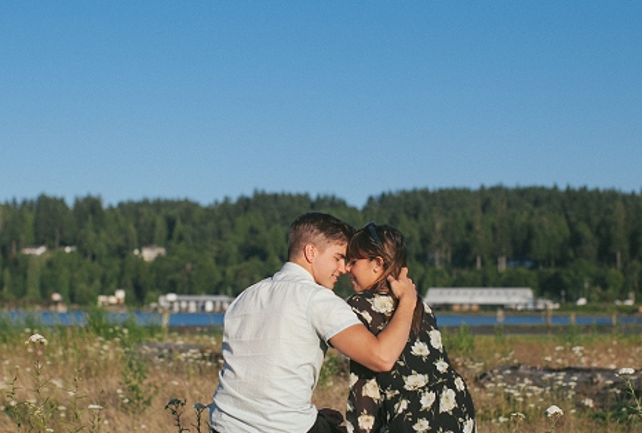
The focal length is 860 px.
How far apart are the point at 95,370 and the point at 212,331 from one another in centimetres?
910

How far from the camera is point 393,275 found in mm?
4038

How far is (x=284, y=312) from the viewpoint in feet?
12.4

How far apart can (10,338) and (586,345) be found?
10.5 metres

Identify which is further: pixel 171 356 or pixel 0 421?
pixel 171 356

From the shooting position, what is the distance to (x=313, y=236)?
3.96m

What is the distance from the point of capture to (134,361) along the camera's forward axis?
31.9 feet

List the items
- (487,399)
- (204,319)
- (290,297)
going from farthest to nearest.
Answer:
(204,319), (487,399), (290,297)

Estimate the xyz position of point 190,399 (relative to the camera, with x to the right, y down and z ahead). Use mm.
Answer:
(-1361, 1909, 8890)

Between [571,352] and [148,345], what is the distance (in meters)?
7.54

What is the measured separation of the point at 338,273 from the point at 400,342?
51 centimetres

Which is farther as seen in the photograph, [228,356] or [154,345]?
[154,345]

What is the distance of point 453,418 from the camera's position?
4.10 meters

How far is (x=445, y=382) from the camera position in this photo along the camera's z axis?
4.14 m

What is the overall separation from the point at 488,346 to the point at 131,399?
30.0 ft

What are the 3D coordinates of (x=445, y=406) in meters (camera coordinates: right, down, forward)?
(0.60, 0.91, 4.09)

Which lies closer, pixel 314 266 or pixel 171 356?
pixel 314 266

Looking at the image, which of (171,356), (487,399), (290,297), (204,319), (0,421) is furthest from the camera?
(204,319)

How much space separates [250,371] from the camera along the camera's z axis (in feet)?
12.6

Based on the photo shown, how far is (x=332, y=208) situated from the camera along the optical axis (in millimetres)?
69898

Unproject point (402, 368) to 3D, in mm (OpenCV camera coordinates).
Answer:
(389, 724, 4068)

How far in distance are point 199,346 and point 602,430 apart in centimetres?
740

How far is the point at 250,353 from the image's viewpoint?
3834 millimetres
